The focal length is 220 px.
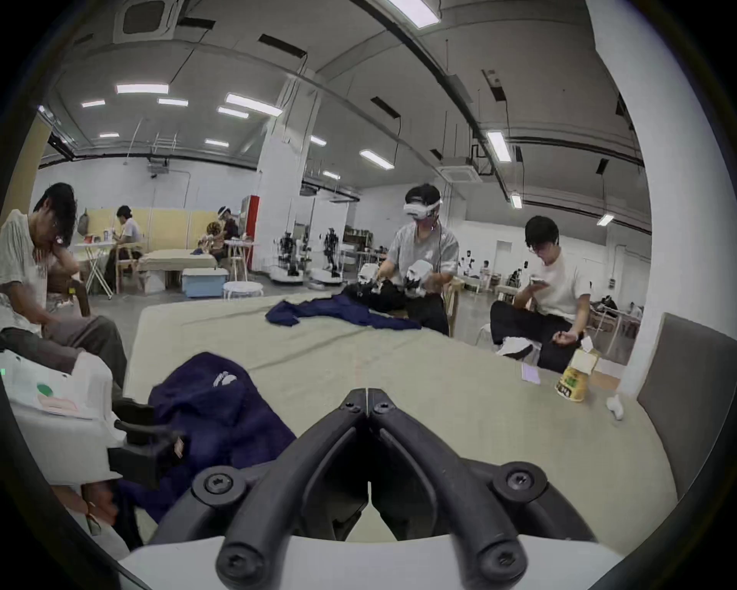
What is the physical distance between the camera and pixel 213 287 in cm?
235.1

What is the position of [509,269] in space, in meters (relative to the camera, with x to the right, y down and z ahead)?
(5.346, -1.007, 7.134)

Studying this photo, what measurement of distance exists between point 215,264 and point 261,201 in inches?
80.31

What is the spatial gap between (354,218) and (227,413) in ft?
41.006

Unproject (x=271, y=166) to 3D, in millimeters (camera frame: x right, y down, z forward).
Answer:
(-2048, -2726, 3822)

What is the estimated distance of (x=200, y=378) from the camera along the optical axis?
32.6cm

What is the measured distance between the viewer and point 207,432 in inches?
8.19

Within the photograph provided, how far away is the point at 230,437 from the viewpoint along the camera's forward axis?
22.7 centimetres

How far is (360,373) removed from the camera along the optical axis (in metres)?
0.570

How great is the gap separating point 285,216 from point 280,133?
6.316 feet

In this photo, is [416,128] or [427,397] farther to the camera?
[416,128]

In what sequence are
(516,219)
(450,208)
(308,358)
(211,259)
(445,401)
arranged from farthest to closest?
(450,208)
(516,219)
(211,259)
(308,358)
(445,401)

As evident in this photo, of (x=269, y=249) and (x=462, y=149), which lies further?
(x=462, y=149)

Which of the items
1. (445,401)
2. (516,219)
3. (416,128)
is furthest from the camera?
(516,219)

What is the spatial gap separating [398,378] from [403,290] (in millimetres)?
872

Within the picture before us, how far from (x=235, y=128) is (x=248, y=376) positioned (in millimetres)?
7857

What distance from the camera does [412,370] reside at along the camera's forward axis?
62.5 cm

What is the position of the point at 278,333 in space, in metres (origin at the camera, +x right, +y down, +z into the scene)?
(-0.322, 0.136, 0.734)

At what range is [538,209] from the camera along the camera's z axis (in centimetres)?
618.4

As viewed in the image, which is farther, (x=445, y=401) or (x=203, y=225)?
(x=203, y=225)

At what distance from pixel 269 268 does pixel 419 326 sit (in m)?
3.654

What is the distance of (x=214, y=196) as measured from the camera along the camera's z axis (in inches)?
236.03

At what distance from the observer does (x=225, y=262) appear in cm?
290.0
